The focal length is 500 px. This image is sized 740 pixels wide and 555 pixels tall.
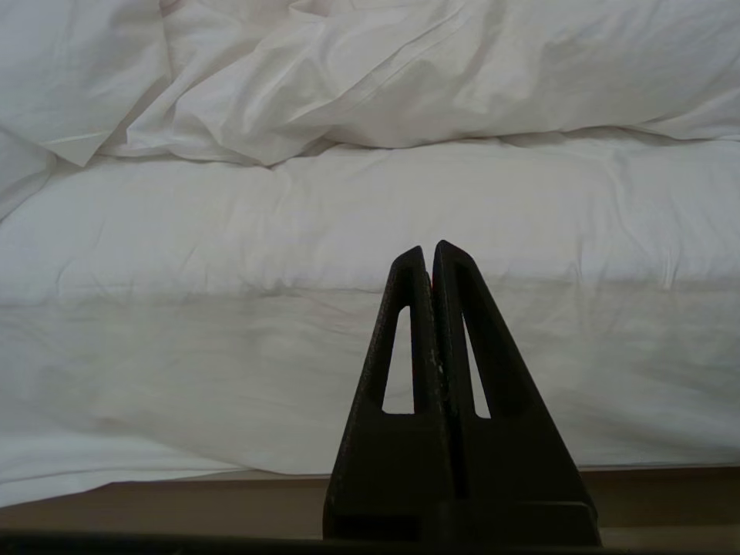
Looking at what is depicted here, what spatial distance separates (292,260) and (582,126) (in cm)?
29.7

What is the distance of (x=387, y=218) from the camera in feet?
1.37

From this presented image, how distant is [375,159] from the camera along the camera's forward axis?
459 mm

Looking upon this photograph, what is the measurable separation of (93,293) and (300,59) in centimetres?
25.9

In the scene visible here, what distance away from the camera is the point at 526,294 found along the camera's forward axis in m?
0.40

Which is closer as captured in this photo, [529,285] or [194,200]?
[529,285]

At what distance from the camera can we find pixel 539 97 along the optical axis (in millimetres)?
441

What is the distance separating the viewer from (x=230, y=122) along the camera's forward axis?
0.42 m

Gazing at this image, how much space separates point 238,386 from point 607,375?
1.069 ft

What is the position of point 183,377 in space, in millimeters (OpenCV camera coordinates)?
(-166, 89, 451)

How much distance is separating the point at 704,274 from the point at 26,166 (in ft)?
1.87

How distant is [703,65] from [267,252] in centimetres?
42.1

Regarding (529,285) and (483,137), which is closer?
(529,285)

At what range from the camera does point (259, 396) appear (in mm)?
461

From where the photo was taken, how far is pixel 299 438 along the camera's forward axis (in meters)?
0.48

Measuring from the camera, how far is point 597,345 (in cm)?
41.4

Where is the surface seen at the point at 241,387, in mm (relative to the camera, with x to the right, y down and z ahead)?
(-116, 99, 457)

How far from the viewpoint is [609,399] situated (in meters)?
0.43

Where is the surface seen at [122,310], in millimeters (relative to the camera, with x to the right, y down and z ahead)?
(-205, 27, 421)

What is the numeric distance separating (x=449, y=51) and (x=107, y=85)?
29.7 cm

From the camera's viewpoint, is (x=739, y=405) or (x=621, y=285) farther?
(x=739, y=405)
